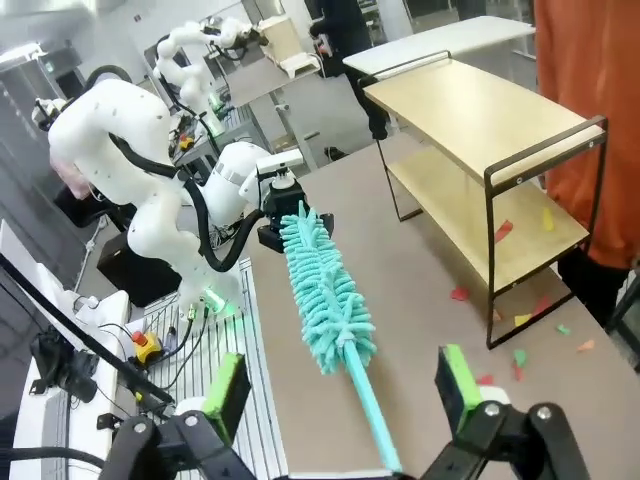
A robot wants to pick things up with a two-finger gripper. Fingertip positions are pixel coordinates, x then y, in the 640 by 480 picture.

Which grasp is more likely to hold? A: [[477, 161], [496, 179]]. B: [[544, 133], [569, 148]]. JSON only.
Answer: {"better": "B", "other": "off_balance"}

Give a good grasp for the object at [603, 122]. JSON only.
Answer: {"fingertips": [[524, 141], [552, 159]]}

